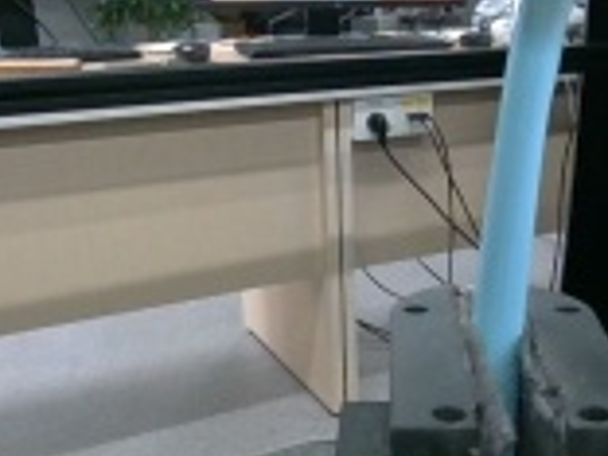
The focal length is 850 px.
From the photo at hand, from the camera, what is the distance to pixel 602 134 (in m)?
1.416

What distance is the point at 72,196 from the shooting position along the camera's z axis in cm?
148.7

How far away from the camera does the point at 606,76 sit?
1379mm

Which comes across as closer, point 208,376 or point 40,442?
point 40,442

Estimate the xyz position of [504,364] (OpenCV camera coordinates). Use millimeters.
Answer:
(23, 15, 93)

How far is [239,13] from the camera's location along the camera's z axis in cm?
204.6

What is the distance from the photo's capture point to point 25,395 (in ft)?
6.678

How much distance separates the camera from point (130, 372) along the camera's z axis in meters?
2.129

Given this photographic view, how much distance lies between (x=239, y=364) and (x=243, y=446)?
0.395 m

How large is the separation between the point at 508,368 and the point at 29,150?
1.425 metres

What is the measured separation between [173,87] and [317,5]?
95.9cm

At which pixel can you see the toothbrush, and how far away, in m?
(508, 278), 0.092 m

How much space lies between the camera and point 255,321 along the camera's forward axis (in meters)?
2.269

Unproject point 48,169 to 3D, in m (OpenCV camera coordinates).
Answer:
(-0.409, -0.091, 1.457)

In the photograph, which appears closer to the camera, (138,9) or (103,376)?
(103,376)

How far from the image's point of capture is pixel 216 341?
7.510 feet

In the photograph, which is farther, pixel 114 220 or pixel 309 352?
pixel 309 352

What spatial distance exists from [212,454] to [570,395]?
68.79 inches
